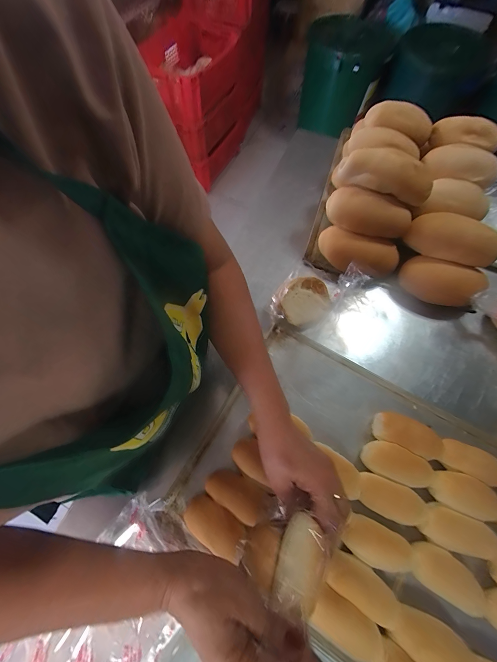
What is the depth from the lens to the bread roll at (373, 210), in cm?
46.3
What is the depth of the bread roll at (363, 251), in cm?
48.6
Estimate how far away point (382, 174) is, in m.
0.42
